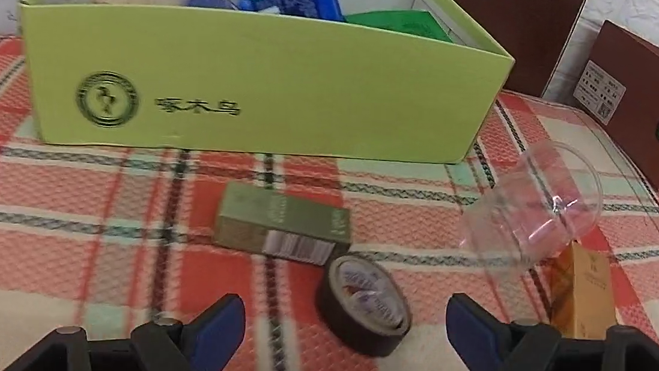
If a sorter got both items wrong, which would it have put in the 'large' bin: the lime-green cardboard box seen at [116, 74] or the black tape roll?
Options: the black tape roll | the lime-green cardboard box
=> the black tape roll
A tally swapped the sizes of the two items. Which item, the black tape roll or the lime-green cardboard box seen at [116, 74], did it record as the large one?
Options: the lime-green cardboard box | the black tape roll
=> the black tape roll
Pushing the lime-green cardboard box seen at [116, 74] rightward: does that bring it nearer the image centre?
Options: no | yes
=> yes
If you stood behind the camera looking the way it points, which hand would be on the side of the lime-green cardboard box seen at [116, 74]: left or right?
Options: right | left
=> left
